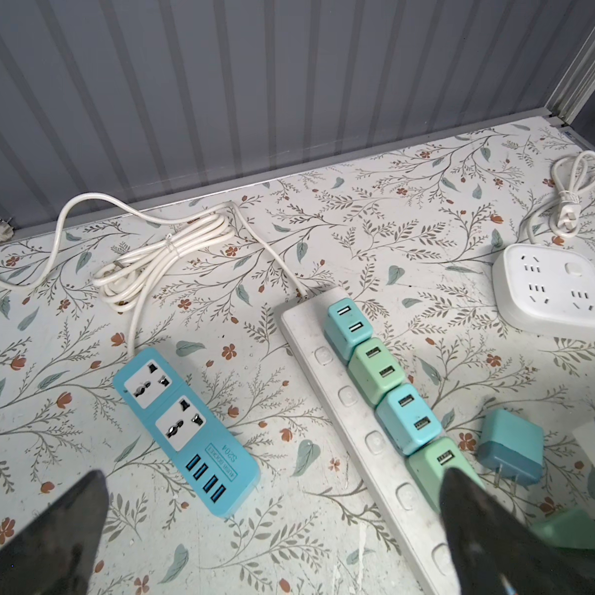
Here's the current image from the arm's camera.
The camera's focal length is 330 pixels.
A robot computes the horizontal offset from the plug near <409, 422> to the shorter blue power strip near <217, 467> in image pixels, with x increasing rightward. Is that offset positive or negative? negative
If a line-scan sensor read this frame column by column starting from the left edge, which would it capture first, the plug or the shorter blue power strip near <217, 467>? the shorter blue power strip
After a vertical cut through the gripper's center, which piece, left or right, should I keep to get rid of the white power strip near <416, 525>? left
